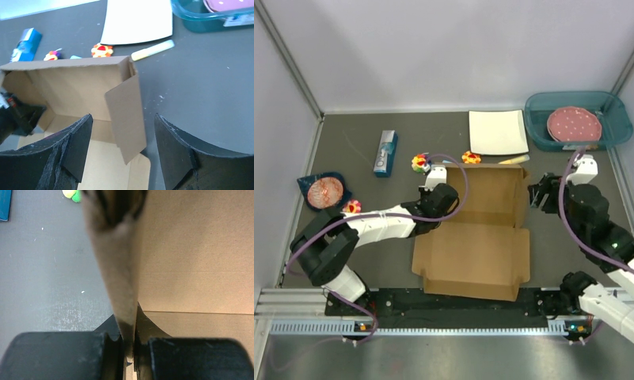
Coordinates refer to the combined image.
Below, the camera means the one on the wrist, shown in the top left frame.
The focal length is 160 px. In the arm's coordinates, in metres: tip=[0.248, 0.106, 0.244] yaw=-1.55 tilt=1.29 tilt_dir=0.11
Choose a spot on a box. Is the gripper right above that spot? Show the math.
Box: at (75, 87)
Spot straight below the gripper: (153, 143)
Gap right in the picture ≈ -0.157 m
Gap up in the picture ≈ 0.116 m
Picture right, in the arm's axes = (cos(yaw), sin(yaw)) = (cos(-1.55), sin(-1.55)) = (0.021, -1.000)
Picture up, in the arm's axes = (-sin(yaw), cos(yaw)) = (1.000, 0.021)
Move = gap right * picture right + gap up * picture up = -0.157 * (0.021, -1.000) + 0.116 * (1.000, 0.021) = (0.113, 0.159) m
Goal = tip + move = (0.248, 0.106) + (0.113, 0.159) = (0.361, 0.265) m
Distance to move = sqrt(0.113^2 + 0.159^2) = 0.195 m
Lined up (within 0.02 m)? 0.195 >= 0.02, so no
